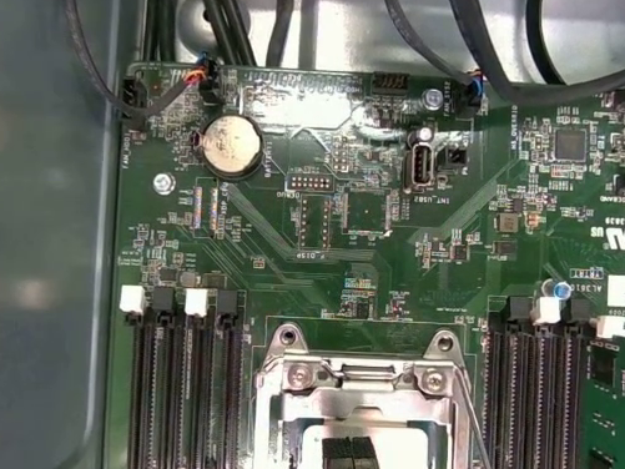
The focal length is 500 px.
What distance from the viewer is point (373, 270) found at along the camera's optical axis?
6.93 inches

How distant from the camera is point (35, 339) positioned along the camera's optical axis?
5.14 inches

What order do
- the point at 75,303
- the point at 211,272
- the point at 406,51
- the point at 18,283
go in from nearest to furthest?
the point at 18,283 < the point at 75,303 < the point at 211,272 < the point at 406,51

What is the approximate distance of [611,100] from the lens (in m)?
0.182

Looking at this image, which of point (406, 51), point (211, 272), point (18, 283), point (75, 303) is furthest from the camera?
point (406, 51)

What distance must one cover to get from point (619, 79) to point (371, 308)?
118 millimetres

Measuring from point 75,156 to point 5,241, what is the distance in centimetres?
4.2

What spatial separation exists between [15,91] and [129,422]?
0.110 m

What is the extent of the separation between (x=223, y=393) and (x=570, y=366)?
0.122m

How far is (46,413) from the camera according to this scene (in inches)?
5.40

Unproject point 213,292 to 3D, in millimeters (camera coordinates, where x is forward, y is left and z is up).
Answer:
(163, 32, -19)

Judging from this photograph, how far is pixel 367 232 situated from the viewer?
6.97 inches

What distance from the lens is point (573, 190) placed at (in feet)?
0.589

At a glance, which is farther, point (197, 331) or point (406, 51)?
point (406, 51)

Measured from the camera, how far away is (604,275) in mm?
177

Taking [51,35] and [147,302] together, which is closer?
[51,35]

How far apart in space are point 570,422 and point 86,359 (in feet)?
0.547

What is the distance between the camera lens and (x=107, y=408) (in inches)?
6.64

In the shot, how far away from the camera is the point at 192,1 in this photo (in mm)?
198

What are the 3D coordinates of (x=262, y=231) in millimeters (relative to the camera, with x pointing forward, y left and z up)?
(176, 18, 1)

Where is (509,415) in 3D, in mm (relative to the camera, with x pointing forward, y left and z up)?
(170, -69, -64)

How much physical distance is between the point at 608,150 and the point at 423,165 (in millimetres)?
74

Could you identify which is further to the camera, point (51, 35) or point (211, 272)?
point (211, 272)
